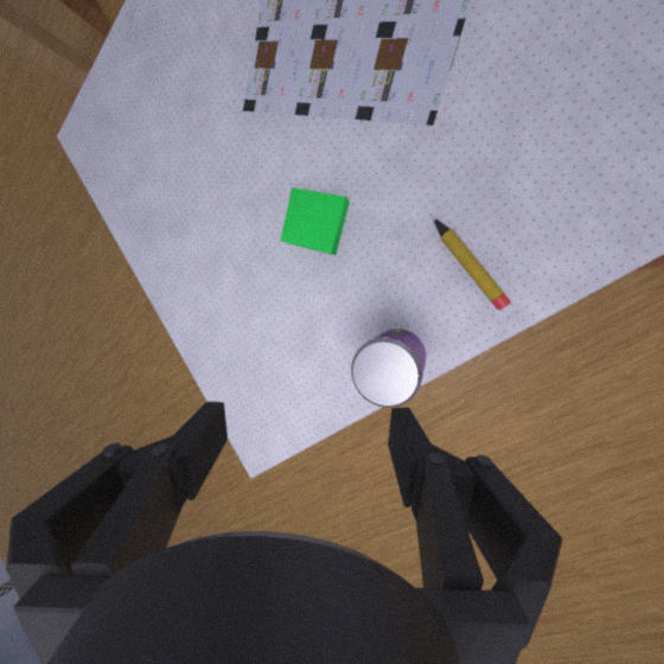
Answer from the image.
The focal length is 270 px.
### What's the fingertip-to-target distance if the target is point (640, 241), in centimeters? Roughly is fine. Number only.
39

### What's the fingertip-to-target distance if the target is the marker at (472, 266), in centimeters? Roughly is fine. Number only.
29

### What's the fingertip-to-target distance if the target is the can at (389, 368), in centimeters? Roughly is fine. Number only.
17

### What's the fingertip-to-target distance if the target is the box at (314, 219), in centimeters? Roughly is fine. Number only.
33

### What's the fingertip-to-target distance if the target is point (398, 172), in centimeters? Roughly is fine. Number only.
36

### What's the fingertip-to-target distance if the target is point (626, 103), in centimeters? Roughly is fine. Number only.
44

